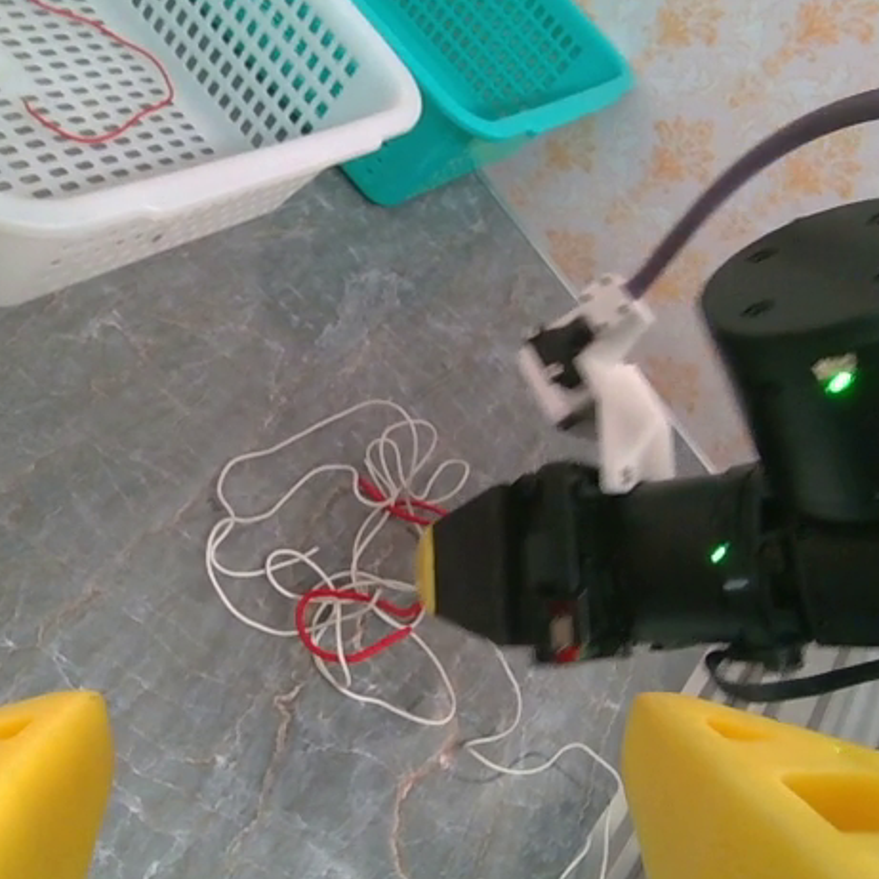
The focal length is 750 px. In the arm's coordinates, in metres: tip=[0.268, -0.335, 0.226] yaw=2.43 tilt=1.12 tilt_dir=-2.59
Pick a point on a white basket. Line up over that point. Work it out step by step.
White basket: at (292, 90)
Where the gripper would land: (46, 857)
Gap right in the picture ≈ 0.040 m
Gap up in the picture ≈ 0.376 m
Picture right, in the arm's axes = (cos(yaw), sin(yaw)) = (cos(2.43), sin(2.43)) = (-0.757, 0.653)
Picture up, in the arm's axes = (-sin(yaw), cos(yaw)) = (-0.653, -0.757)
Move = gap right * picture right + gap up * picture up = 0.040 * (-0.757, 0.653) + 0.376 * (-0.653, -0.757) = (-0.276, -0.259) m
Target = tip + move = (0.268, -0.335) + (-0.276, -0.259) = (-0.008, -0.594) m
Distance to move = sqrt((-0.276)^2 + (-0.259)^2) = 0.378 m
Lined up to begin with (within 0.02 m)? 0.378 >= 0.02, so no
